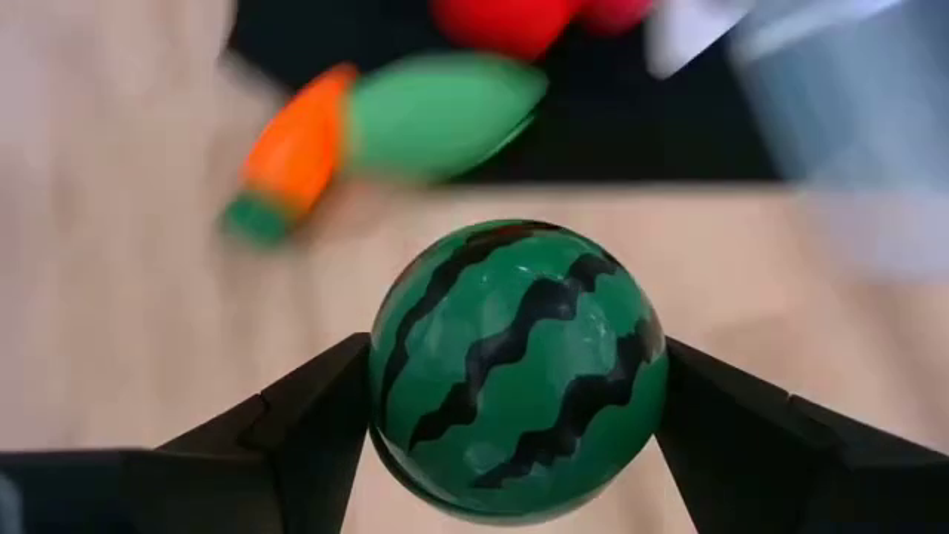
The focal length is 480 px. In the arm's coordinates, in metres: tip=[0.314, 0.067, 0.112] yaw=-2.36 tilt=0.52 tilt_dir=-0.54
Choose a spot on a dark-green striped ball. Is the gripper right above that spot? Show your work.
Dark-green striped ball: pixel (516, 368)
Spot straight below the gripper: (516, 353)
Gap right in the image ≈ 0.001 m
Gap up in the image ≈ -0.001 m
Image right, in the arm's axes = (cos(yaw), sin(yaw)) = (cos(-2.36), sin(-2.36)) = (-0.710, -0.704)
Image up, in the arm's axes = (-sin(yaw), cos(yaw)) = (0.704, -0.710)
Move = gap right × image right + gap up × image up = 0.001 × (-0.710, -0.704) + (-0.001) × (0.704, -0.710) = (-0.001, 0.000) m
Target = tip + move = (0.314, 0.067) + (-0.001, 0.000) = (0.313, 0.067) m
Distance to move = √((-0.001)² + 0.000²) = 0.001 m
Lined up (within 0.02 m)? 0.001 < 0.02, so yes
